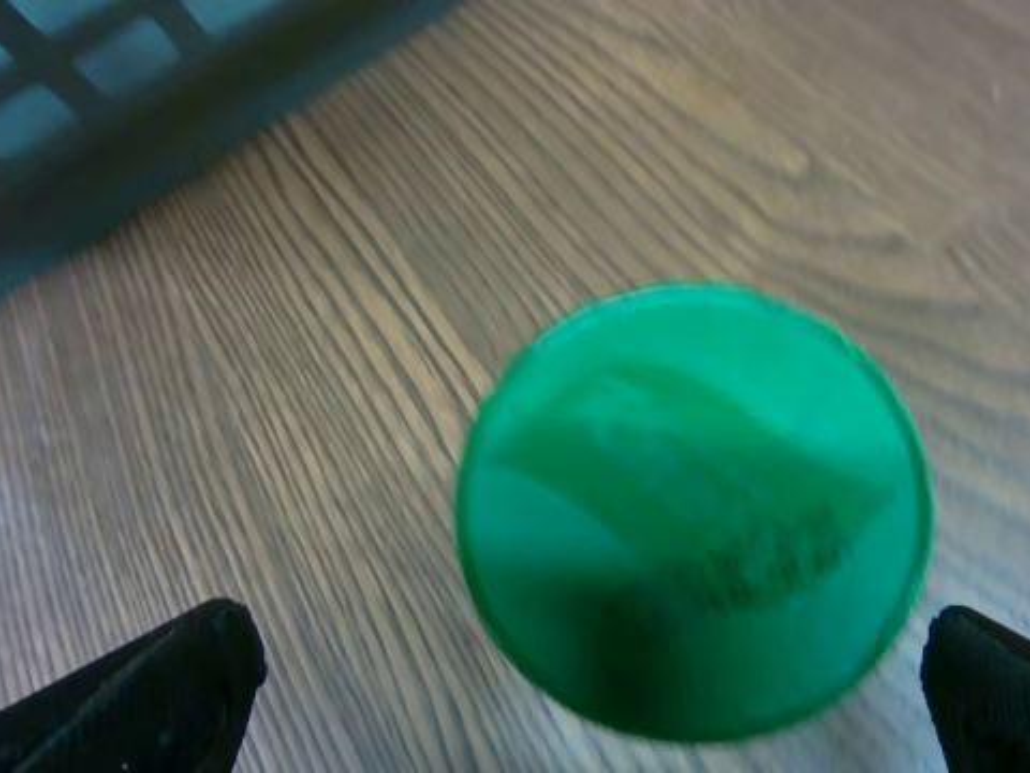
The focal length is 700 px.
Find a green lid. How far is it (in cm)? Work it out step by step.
Position in the image: (694, 484)
Opposite edges: (458, 513), (930, 513)
Size in the image = 930 - 458 = 472 px
Actual size: about 6.5 cm
Distance = focal length * actual size / size in the image = 700 * 6.5 / 472 = 9.6 cm
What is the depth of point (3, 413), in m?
0.23
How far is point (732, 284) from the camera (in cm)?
20.5
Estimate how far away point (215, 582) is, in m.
0.19
